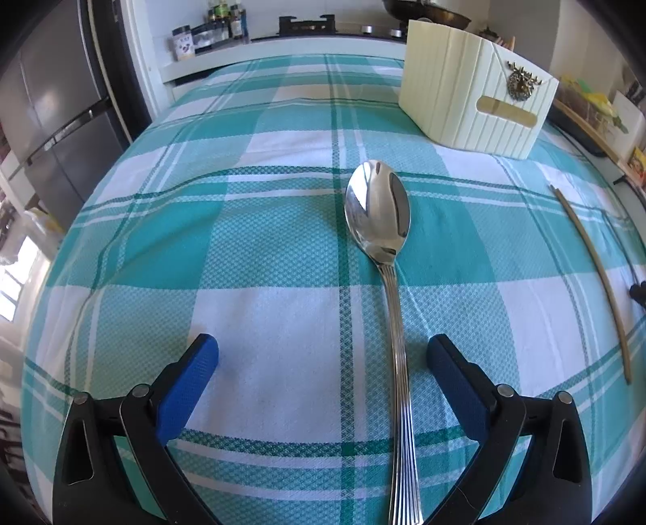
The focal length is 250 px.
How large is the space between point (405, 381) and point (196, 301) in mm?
111

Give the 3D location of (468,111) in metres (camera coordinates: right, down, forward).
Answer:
(0.136, -0.143, 0.166)

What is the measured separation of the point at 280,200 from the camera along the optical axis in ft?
0.526

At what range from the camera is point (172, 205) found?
0.529ft

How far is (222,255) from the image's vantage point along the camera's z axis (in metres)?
0.137

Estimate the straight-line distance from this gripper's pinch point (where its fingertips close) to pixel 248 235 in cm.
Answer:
7.0

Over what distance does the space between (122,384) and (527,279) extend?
0.256 metres

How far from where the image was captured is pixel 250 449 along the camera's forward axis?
0.083 metres

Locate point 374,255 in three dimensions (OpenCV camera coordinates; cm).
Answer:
(2.9, -0.6, 13.1)

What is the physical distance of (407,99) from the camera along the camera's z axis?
22.9cm

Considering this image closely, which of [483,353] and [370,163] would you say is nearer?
[483,353]

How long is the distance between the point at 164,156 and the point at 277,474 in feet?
0.920

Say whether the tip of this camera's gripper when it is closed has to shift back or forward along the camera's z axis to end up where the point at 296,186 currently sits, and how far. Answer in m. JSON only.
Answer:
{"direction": "forward", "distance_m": 0.037}

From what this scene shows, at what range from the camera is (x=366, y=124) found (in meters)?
0.223

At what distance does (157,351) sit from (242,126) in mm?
231

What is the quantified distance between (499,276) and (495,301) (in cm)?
1.9

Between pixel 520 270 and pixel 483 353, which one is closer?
pixel 483 353

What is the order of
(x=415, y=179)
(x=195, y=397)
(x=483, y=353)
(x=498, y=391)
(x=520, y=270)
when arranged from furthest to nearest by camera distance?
(x=415, y=179), (x=520, y=270), (x=483, y=353), (x=195, y=397), (x=498, y=391)

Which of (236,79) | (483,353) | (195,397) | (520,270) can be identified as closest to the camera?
(195,397)

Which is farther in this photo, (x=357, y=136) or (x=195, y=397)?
(x=357, y=136)

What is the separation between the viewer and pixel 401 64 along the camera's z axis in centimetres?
42.0

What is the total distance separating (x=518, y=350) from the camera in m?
0.101

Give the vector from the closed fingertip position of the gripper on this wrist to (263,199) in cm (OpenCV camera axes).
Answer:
(-3.8, -8.1, 3.1)

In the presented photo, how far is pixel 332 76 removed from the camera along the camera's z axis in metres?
0.340

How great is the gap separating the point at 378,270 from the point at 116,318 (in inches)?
6.27

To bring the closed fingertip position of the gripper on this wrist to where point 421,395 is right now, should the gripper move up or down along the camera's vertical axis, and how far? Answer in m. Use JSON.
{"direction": "down", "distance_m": 0.023}

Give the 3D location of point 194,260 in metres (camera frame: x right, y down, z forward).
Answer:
(-0.075, -0.004, 0.136)
